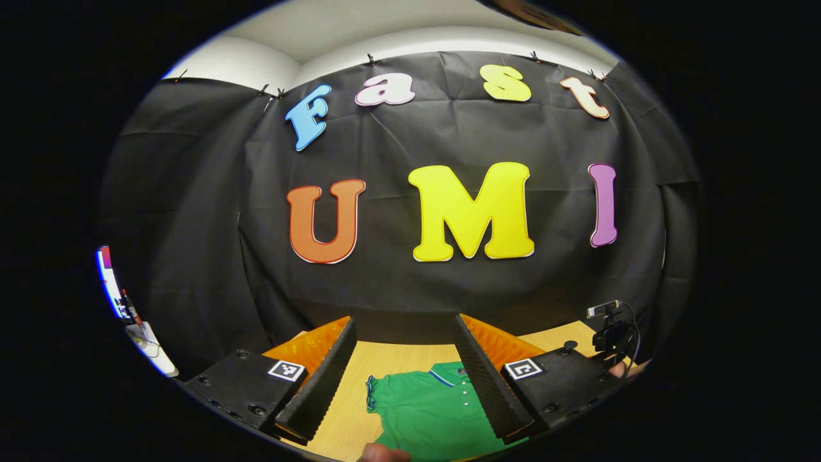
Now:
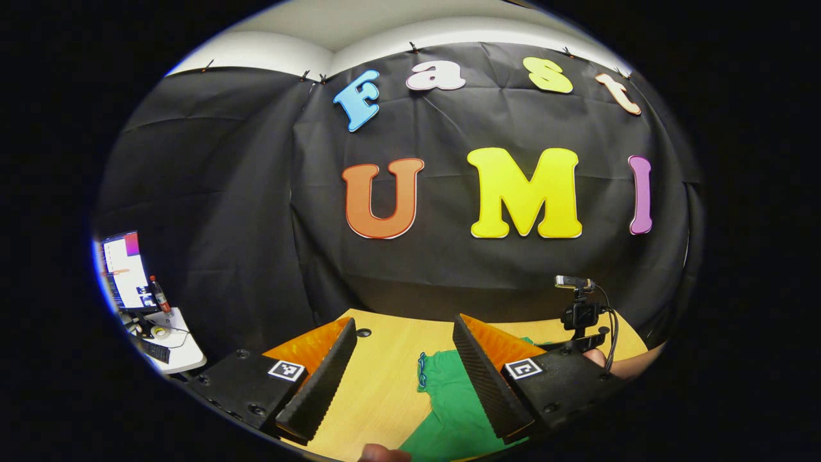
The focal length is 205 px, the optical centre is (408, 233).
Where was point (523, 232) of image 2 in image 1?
[469, 254]
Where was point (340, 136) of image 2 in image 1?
[288, 156]
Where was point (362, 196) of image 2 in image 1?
[305, 219]
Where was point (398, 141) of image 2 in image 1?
[342, 161]
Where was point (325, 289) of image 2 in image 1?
[277, 311]
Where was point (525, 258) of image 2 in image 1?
[473, 280]
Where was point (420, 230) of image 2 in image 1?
[362, 254]
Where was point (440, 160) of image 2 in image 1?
[382, 181]
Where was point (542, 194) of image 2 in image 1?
[489, 212]
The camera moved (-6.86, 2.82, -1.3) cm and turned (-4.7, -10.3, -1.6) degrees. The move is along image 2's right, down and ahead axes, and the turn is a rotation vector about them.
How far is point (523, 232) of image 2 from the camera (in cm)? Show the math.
In image 1: (469, 254)
Lens distortion: too large to triangulate
Depth by eye ~ 50.4 cm
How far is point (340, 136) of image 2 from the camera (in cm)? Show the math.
In image 1: (288, 156)
Lens distortion: too large to triangulate
Depth by eye ~ 71.6 cm
